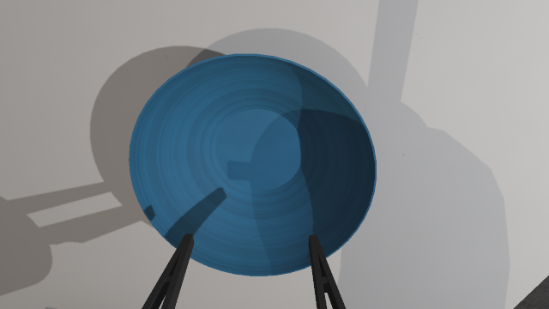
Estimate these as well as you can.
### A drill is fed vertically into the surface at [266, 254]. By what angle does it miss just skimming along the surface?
Approx. 32°.

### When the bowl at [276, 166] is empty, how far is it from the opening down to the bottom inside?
Approx. 1.9 inches.

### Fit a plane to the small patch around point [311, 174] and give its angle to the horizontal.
Approx. 41°.

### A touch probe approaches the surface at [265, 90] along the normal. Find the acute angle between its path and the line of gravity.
Approx. 44°.

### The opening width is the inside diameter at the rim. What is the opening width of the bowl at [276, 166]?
Approx. 5.5 inches.

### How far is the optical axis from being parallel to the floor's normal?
Approx. 23°.

